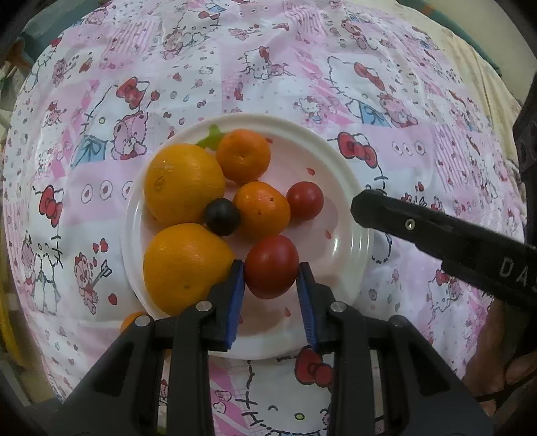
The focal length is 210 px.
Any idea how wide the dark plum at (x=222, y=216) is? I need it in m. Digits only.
0.024
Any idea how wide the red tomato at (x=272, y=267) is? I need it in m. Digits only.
0.031
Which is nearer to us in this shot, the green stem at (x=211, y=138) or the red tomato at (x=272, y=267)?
red tomato
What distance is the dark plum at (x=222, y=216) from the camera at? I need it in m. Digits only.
0.123
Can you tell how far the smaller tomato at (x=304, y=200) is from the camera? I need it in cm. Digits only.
15.6
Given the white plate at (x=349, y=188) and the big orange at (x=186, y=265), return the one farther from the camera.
white plate
